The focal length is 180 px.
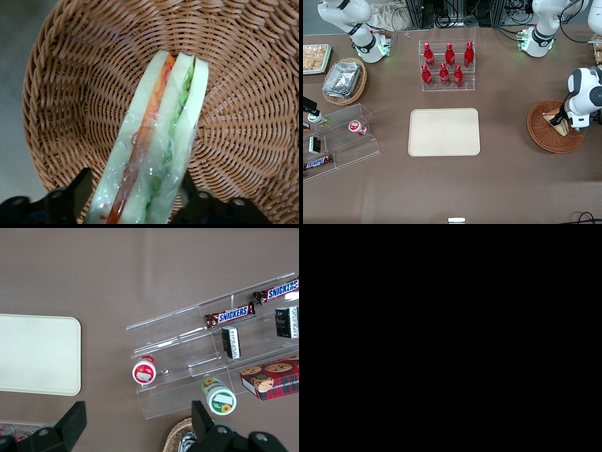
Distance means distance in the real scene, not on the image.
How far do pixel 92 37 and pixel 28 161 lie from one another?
18.6cm

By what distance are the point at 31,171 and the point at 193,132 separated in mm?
228

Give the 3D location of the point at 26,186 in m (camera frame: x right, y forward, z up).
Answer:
(-0.169, 0.250, -0.102)

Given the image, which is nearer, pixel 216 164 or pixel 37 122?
pixel 37 122

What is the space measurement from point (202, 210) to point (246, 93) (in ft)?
0.402

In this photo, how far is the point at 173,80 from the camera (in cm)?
14.2

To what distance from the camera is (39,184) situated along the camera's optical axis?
9.68 inches

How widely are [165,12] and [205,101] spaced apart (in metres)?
0.089

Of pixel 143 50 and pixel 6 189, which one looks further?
pixel 6 189

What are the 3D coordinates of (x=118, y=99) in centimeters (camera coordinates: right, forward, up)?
(-3.2, 19.1, 1.3)

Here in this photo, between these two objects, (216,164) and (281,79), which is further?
(216,164)

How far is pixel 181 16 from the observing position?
16.3 centimetres

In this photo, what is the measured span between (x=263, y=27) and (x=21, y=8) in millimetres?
239

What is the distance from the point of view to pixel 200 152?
0.635ft

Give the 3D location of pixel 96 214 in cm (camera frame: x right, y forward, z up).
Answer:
(-3.3, 11.5, -6.5)

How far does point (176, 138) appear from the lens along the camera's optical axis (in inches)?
4.98

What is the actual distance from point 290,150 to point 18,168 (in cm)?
32.3

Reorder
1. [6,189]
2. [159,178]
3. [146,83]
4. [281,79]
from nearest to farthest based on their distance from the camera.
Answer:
[159,178]
[146,83]
[281,79]
[6,189]

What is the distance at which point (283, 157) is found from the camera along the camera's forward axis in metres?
0.179

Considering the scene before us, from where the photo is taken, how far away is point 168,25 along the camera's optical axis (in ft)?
0.548

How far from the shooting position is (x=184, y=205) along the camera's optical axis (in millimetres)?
112

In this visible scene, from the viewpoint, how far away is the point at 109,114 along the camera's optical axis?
19.7cm

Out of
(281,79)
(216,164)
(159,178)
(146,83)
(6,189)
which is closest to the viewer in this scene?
(159,178)
